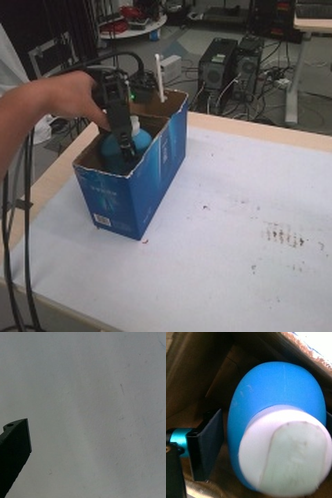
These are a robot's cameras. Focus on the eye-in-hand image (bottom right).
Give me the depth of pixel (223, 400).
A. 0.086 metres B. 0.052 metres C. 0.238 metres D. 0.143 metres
C
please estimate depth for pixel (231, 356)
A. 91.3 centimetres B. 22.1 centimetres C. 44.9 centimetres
B
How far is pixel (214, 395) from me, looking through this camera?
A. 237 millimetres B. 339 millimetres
A
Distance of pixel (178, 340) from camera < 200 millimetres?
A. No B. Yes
B
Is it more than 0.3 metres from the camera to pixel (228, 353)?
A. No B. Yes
A
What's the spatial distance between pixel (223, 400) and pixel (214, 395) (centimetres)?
1.6 centimetres
